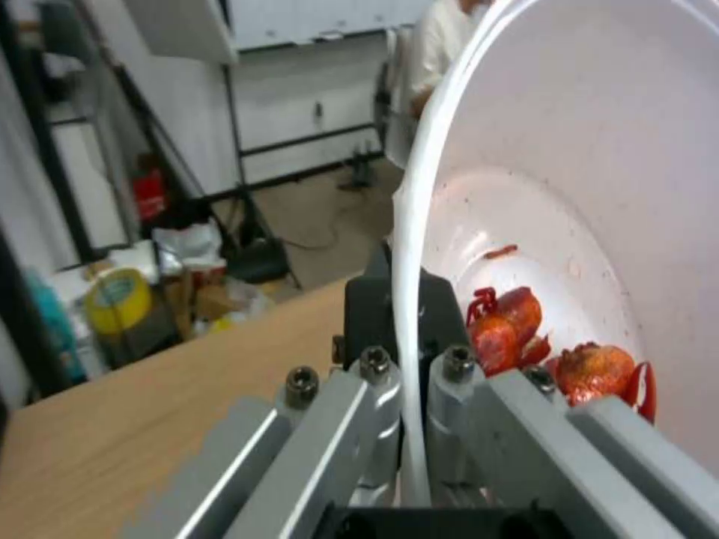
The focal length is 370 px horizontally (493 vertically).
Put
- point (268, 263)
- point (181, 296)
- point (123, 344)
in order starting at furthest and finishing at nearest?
point (268, 263), point (181, 296), point (123, 344)

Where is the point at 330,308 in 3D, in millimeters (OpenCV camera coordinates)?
(-52, 48, 666)

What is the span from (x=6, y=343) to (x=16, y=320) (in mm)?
32

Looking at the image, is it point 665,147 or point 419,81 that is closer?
point 665,147

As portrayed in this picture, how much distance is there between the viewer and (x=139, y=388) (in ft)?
1.773

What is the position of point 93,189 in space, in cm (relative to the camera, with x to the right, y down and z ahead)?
(-103.1, -24.2, 140.0)

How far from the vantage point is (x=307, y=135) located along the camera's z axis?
2893mm

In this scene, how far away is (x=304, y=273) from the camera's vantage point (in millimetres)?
2153

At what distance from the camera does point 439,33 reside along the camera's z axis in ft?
5.528

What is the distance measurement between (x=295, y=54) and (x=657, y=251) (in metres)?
2.767

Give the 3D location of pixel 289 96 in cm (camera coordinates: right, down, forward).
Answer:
(-52.4, -99.3, 272.8)

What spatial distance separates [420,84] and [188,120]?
1.640m

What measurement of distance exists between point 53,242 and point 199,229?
88.6 centimetres

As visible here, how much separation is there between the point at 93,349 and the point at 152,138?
1.748m

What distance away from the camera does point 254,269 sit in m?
1.960

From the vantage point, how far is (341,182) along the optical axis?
3.002 meters

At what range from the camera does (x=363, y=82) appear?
2.988 m

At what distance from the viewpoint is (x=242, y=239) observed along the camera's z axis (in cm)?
223.0

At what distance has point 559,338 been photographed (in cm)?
20.6

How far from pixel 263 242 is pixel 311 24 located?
1.198 meters

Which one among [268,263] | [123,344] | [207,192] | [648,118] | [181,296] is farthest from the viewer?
[207,192]

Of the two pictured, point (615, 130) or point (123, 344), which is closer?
point (615, 130)

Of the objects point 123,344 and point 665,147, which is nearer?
point 665,147
